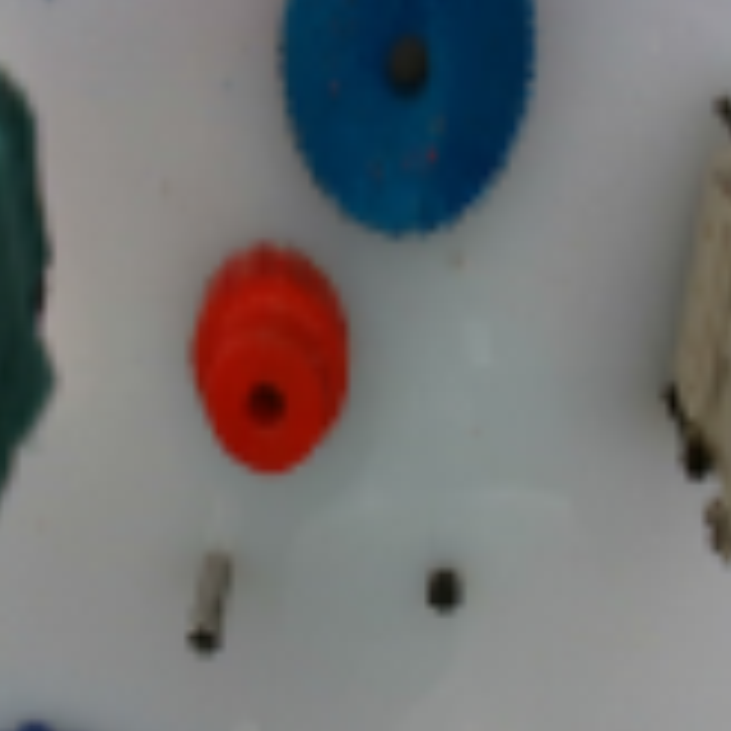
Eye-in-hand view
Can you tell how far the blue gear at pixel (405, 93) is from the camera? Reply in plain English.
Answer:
Around 19.9 centimetres.
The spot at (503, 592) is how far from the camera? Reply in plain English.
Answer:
Looks like 28.5 centimetres.
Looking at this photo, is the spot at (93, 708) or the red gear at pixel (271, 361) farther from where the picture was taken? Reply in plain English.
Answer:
I think the spot at (93, 708).
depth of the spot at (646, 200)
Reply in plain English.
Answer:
About 22.9 centimetres.
